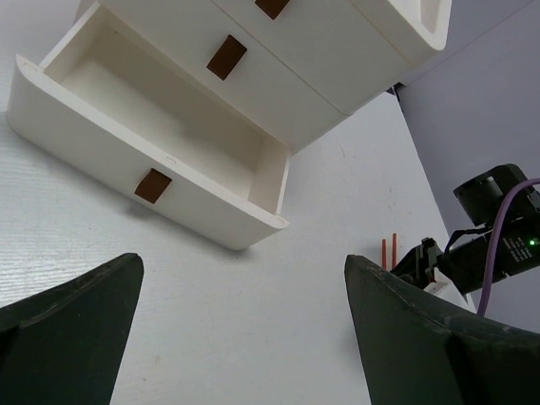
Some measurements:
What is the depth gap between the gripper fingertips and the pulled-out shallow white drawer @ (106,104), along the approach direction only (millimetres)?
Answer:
Around 253 millimetres.
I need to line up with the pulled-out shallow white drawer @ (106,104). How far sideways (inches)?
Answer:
5.9 inches left.
